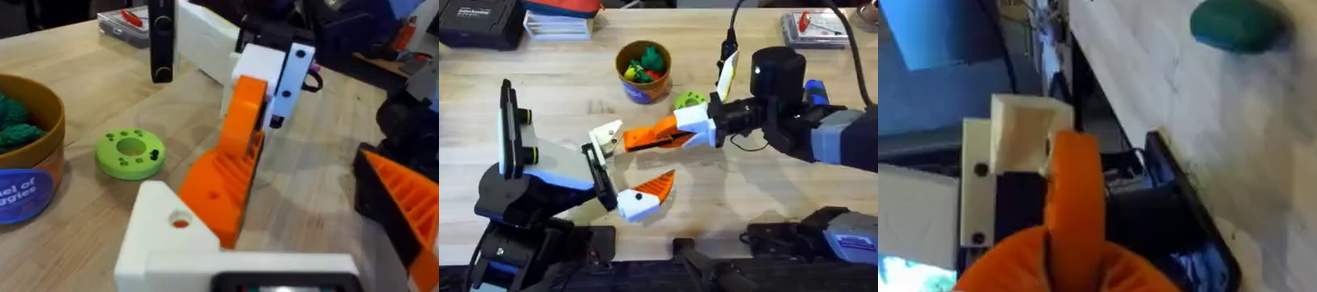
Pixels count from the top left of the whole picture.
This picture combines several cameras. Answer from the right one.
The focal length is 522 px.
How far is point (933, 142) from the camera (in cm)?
403.4
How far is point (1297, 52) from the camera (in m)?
0.289
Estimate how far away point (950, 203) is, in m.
0.317
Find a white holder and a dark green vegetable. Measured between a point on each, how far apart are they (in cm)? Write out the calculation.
White holder: pixel (1019, 130), depth: about 27.5 cm
Dark green vegetable: pixel (1237, 23), depth: about 29.6 cm
Offset in the image plane: about 13.8 cm
Depth offset = 29.6 - 27.5 = 2.1 cm
Total distance = sqrt(offset in the image plane^2 + depth offset^2) = sqrt(13.8^2 + 2.1^2) = 14.0 cm
